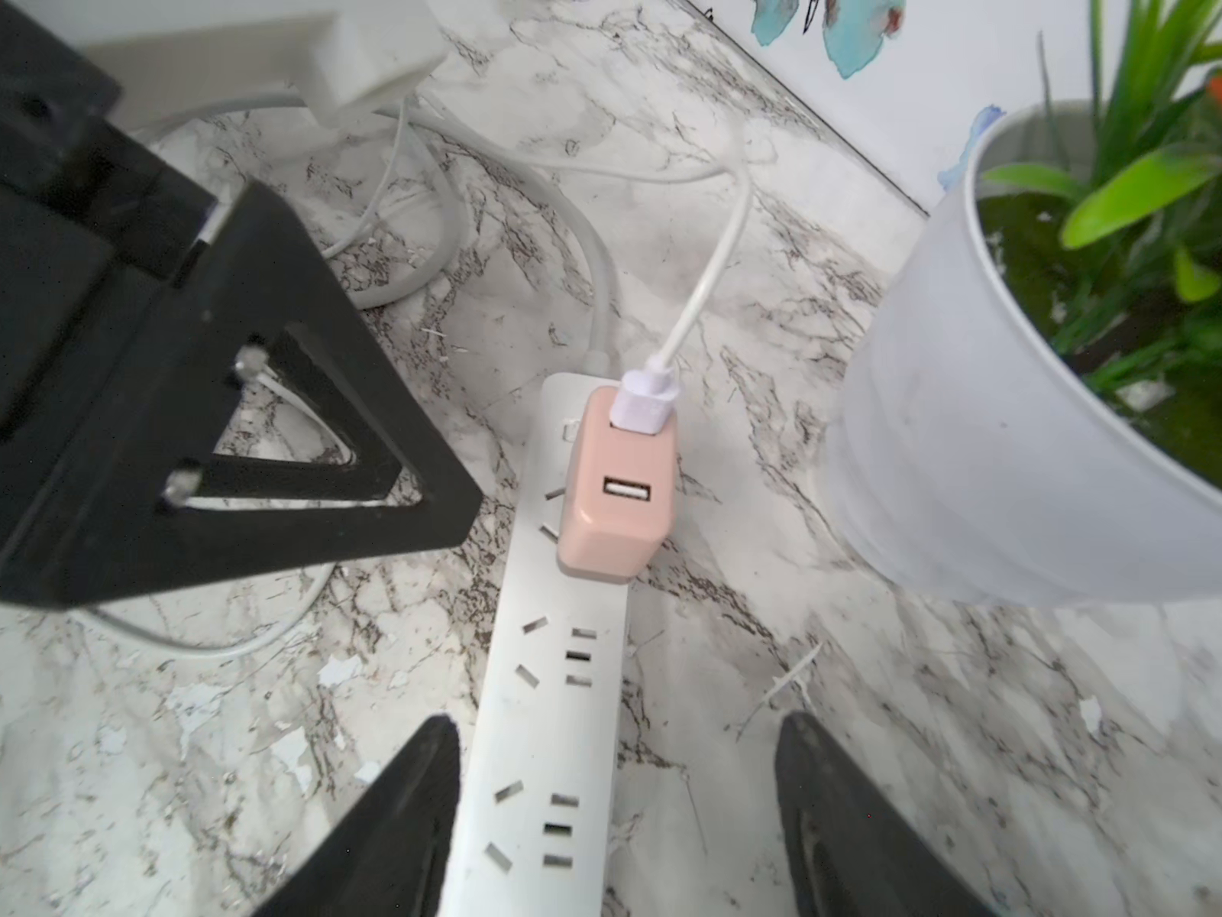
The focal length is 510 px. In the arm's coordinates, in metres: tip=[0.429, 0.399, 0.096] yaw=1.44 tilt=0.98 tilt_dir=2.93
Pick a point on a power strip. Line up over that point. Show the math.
Power strip: at (542, 761)
Spot straight below the gripper: (581, 752)
Gap right in the image ≈ -0.011 m
Gap up in the image ≈ -0.001 m
Image right, in the arm's axes = (cos(yaw), sin(yaw)) = (cos(1.44), sin(1.44)) = (0.130, 0.991)
Image up, in the arm's axes = (-sin(yaw), cos(yaw)) = (-0.991, 0.130)
Move = gap right × image right + gap up × image up = -0.011 × (0.130, 0.991) + (-0.001) × (-0.991, 0.130) = (0.000, -0.011) m
Target = tip + move = (0.429, 0.399) + (0.000, -0.011) = (0.429, 0.388) m
Distance to move = √(0.000² + (-0.011)²) = 0.011 m
Lined up before moving (within 0.02 m)? 0.011 < 0.02, so yes
